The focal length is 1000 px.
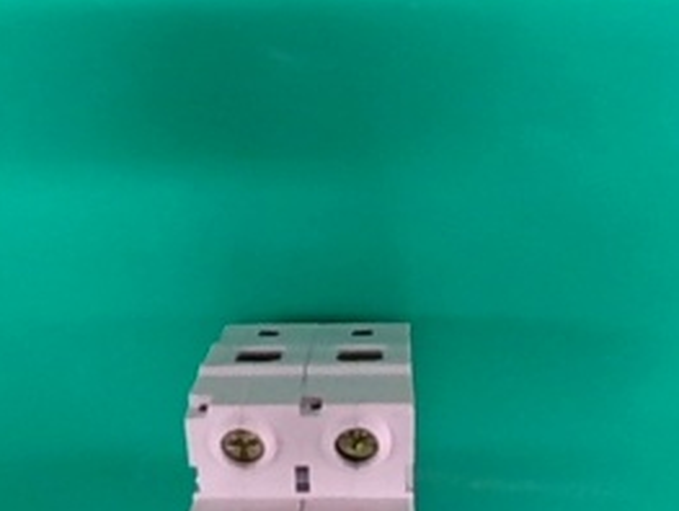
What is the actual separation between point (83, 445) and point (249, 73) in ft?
0.288

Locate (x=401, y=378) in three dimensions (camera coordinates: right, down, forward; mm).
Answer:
(10, 20, 161)

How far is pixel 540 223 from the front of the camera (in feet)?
0.629

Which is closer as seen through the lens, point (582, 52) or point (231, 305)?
point (582, 52)

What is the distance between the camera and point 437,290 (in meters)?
0.198

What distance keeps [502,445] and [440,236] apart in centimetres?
4.7

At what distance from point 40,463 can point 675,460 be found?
136mm

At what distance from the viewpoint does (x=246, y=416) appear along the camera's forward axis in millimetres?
152

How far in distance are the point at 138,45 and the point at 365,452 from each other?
88 millimetres

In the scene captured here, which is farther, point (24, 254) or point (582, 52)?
point (24, 254)

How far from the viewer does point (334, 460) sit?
15.3cm

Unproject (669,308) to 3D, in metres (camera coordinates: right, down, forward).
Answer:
(0.065, 0.011, 0.195)

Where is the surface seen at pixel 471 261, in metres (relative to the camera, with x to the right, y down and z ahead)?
(0.026, 0.001, 0.195)

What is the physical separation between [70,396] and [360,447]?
83 millimetres

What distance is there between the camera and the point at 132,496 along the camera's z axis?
21.7 cm

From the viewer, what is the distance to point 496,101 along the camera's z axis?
186 millimetres

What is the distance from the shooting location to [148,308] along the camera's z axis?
204 mm

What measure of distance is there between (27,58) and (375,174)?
0.225 ft

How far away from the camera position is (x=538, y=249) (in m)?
0.193

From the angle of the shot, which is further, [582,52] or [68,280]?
[68,280]

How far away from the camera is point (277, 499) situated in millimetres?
153
